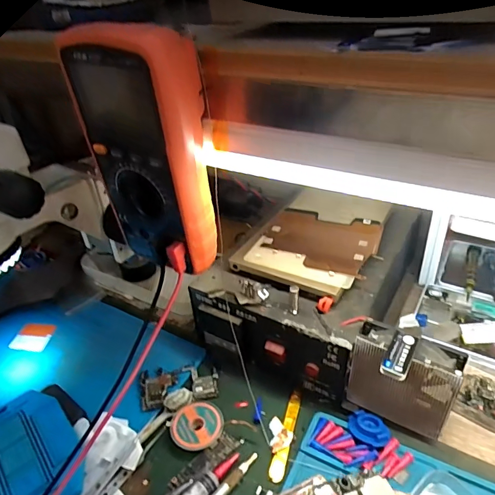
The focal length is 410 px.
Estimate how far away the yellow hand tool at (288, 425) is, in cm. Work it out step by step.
Edges: (296, 391), (273, 483)
Physical size parallel to the image plane ≈ 8.3 cm
Size in the image = √((296 - 273)² + (483 - 391)²) = 95 px
Depth = focal length × physical size / size in the image = 410 × 8.3 / 95 = 35.8 cm
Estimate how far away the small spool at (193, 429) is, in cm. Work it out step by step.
Edges: (169, 426), (223, 426)
Physical size parallel to the image plane ≈ 4.8 cm
Size in the image = 223 - 169 = 54 px
Depth = focal length × physical size / size in the image = 410 × 4.8 / 54 = 36.4 cm
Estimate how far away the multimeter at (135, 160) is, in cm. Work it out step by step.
Edges: (128, 23), (190, 273)
Physical size parallel to the image plane ≈ 18.4 cm
Size in the image = √((190 - 128)² + (273 - 23)²) = 258 px
Depth = focal length × physical size / size in the image = 410 × 18.4 / 258 = 29.2 cm
